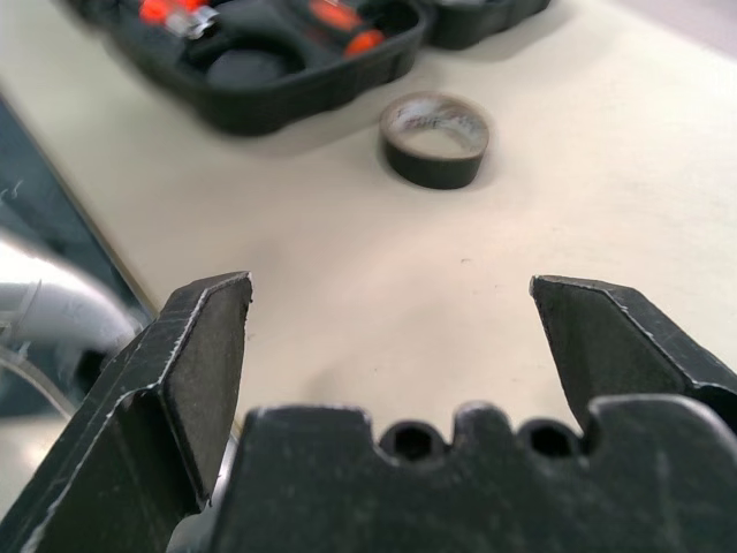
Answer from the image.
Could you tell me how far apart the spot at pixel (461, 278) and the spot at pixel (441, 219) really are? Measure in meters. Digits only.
0.032

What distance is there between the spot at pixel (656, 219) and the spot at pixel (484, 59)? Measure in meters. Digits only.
0.137

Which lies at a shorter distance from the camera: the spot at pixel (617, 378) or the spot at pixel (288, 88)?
spot at pixel (617, 378)

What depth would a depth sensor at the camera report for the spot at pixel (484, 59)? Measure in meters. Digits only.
0.269

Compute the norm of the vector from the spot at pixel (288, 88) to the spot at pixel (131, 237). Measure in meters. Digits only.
0.092

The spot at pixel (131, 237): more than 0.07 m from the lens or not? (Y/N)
Y

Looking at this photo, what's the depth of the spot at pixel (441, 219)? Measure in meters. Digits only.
0.194

